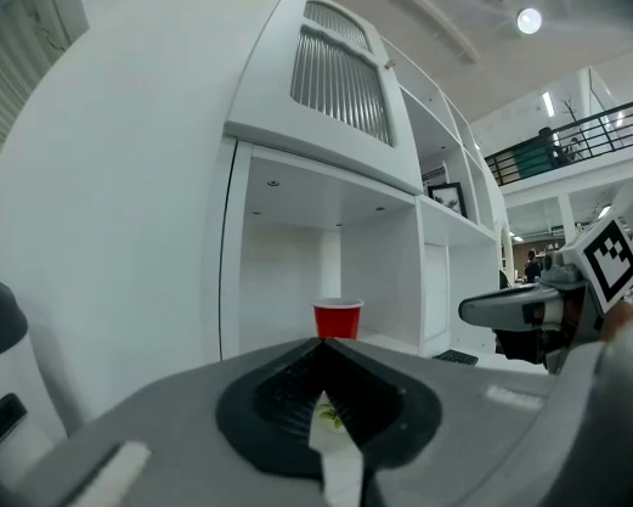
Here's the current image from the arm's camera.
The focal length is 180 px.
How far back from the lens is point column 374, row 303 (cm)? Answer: 34 cm
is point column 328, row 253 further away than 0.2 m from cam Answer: Yes
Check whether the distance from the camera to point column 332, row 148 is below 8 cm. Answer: No
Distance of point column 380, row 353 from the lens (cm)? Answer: 8 cm
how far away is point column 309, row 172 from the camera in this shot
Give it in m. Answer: 0.19 m
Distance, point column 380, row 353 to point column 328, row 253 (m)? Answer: 0.45 m
